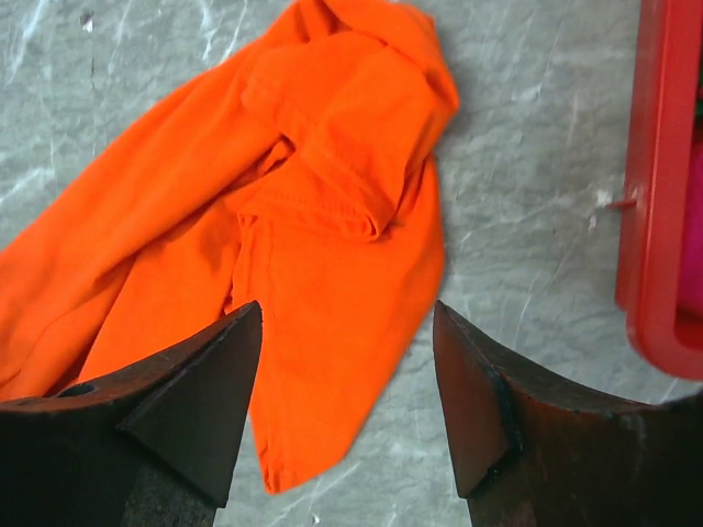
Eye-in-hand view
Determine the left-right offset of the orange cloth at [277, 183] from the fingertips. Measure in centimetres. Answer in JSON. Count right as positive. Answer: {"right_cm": -4.8}
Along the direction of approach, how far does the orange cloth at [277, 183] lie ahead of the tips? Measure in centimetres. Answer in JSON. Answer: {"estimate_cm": 12.8}
